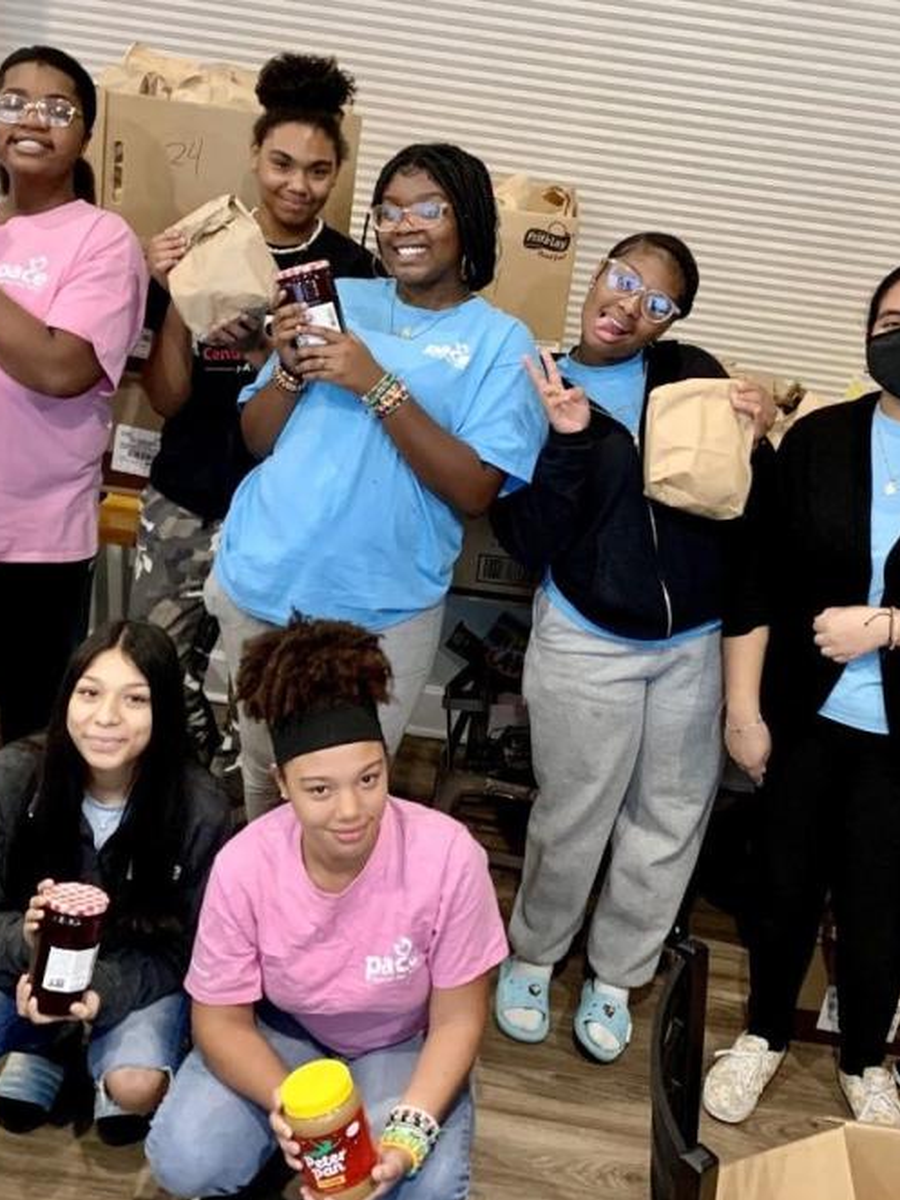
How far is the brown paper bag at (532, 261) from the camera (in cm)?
293.4
